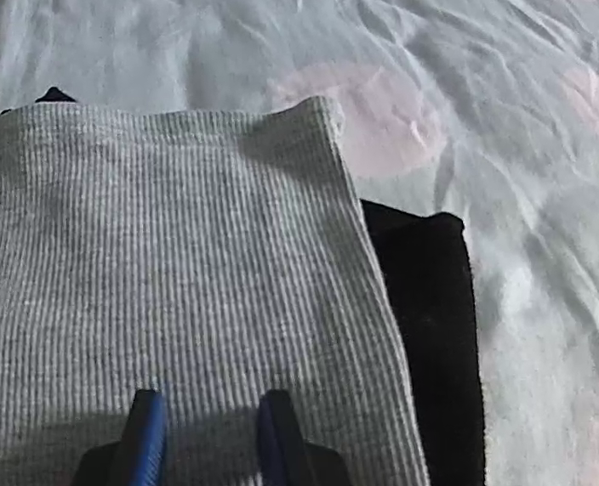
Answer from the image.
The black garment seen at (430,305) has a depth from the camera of 0.142m.
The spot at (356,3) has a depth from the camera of 0.268m.
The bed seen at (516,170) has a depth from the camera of 0.199m.
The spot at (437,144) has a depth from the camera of 0.204m.
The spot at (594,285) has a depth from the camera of 0.168m.
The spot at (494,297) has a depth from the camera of 0.162m.
